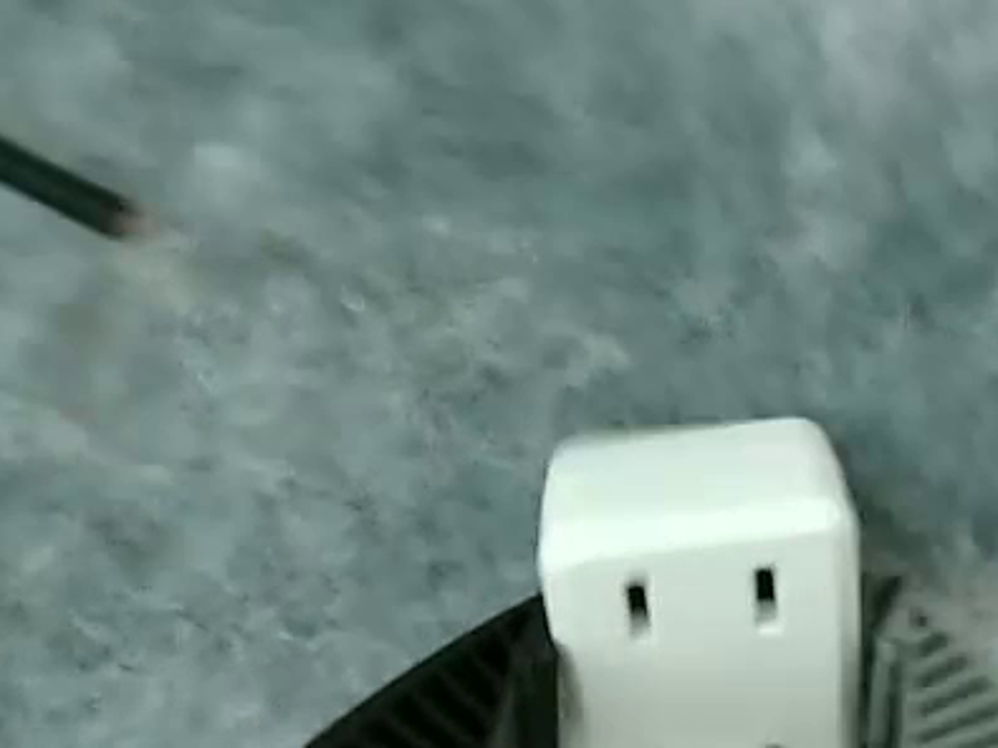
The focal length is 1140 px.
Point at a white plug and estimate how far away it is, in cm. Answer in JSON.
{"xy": [701, 547], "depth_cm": 10.7}
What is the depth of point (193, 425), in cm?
11.8
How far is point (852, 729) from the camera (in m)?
0.12
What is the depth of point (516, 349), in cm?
11.3
